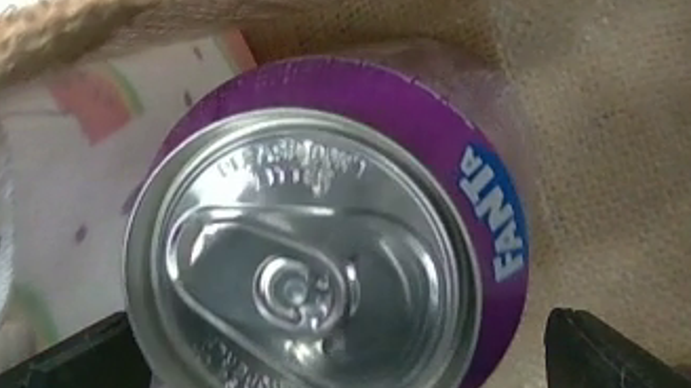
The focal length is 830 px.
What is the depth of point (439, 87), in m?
0.131
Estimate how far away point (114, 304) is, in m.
0.144
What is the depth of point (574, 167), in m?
0.218
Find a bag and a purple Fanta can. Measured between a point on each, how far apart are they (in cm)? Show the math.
Bag: at (668, 205), depth ≈ 21.6 cm
Purple Fanta can: at (327, 251), depth ≈ 11.7 cm
Difference across the image ≈ 8.3 cm
Depth difference = 21.6 - 11.7 = 9.9 cm
Distance = √(difference across the image² + depth difference²) = √(8.3² + 9.9²) = 12.9 cm
